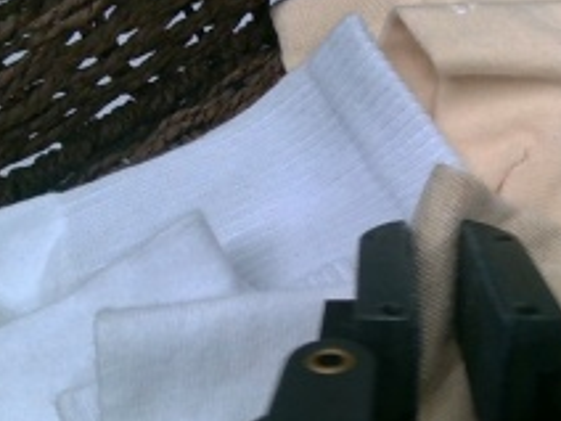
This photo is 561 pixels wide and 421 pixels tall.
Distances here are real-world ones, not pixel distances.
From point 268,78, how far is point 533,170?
0.286 feet

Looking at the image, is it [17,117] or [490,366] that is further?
[17,117]

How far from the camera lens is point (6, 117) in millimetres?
164

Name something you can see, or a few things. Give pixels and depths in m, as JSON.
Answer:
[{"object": "beige sock", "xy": [445, 191], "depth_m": 0.097}, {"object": "white ribbed sock", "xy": [210, 250], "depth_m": 0.138}]

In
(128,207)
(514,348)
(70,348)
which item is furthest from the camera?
(128,207)

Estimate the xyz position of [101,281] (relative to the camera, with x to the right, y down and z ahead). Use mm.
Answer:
(-41, 17, 141)

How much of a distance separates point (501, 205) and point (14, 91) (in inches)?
4.90

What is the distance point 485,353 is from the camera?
77 millimetres

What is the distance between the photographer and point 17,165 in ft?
0.59

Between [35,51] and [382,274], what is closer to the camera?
[382,274]

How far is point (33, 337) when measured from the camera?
14.2 cm

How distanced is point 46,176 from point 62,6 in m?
0.05

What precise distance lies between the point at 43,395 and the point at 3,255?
4.5cm

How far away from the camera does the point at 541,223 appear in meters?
0.10

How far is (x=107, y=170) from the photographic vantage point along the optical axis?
0.595 ft

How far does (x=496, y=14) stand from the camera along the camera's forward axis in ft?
0.45

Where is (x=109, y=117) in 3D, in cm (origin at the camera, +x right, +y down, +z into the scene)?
(-5.0, -2.8, 18.4)

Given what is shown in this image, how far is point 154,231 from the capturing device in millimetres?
159
